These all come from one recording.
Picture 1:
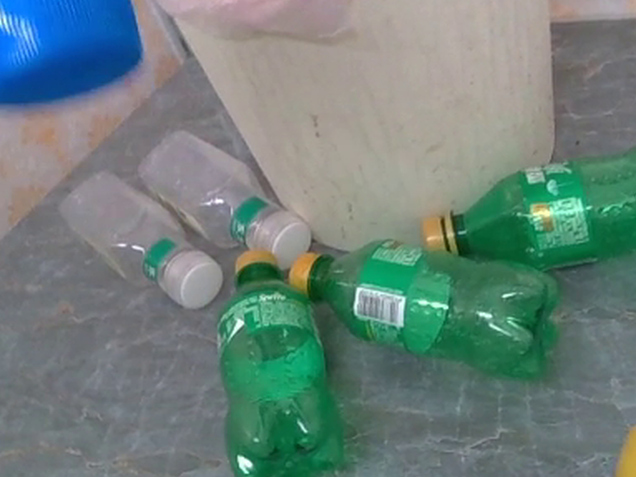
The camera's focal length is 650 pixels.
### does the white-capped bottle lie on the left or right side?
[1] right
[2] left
2

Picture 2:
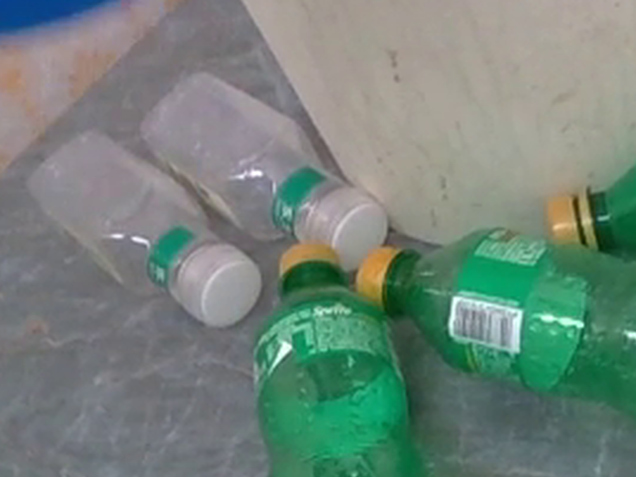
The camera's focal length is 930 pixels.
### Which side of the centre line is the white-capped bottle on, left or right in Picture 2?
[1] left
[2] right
1

